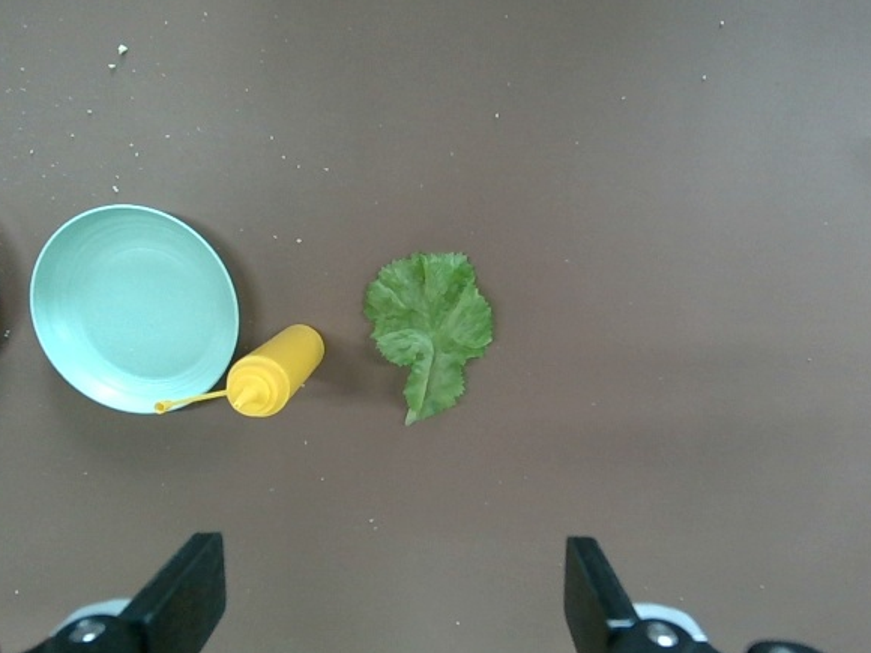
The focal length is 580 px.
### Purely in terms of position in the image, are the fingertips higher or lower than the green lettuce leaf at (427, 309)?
lower

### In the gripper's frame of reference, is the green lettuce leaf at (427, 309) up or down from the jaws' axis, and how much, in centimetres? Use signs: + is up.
4.2

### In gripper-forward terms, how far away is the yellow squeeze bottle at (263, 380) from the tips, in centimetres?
25.9

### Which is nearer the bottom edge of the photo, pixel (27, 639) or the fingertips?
pixel (27, 639)

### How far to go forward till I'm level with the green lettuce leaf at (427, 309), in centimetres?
39.1

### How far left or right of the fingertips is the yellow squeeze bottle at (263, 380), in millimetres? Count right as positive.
-114

